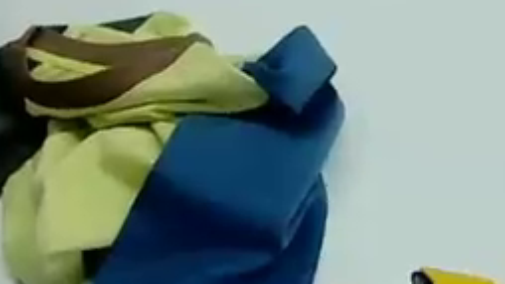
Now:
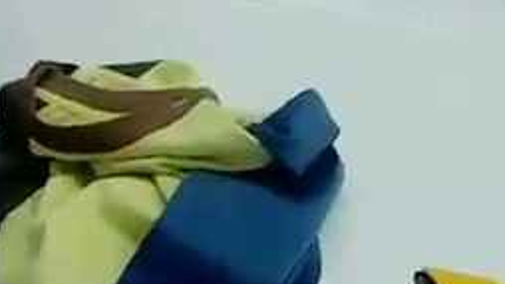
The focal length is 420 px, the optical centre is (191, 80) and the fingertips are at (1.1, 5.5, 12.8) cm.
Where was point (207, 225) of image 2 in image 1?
[207, 167]
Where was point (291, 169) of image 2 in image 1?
[289, 107]
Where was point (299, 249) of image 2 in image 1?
[303, 186]
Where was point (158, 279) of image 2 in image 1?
[160, 225]
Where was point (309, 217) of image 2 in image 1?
[310, 154]
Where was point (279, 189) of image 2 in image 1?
[277, 126]
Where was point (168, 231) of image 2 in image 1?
[167, 176]
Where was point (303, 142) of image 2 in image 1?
[299, 78]
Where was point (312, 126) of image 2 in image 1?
[308, 62]
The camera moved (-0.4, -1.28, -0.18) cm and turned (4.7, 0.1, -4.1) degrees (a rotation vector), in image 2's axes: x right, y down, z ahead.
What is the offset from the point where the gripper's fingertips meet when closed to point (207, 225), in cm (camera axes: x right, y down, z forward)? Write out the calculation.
Same point in image 1: (207, 167)
Lens distortion: too large to triangulate
Estimated depth ≈ 19.0 cm
Right of the camera ≈ 0.8 cm
Down from the camera ≈ 6.8 cm
From the fingertips = (right, down, depth) − fingertips = (0.8, 6.8, 19.0) − (1.1, 5.5, 12.8) = (-0.3, 1.3, 6.2) cm
Between the fingers? no
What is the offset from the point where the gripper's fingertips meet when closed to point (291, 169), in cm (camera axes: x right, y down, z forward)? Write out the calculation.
Same point in image 1: (289, 107)
Lens distortion: too large to triangulate
Estimated depth ≈ 21.2 cm
Right of the camera ≈ 5.2 cm
Down from the camera ≈ 4.6 cm
From the fingertips = (right, down, depth) − fingertips = (5.2, 4.6, 21.2) − (1.1, 5.5, 12.8) = (4.1, -0.9, 8.4) cm
Between the fingers? no
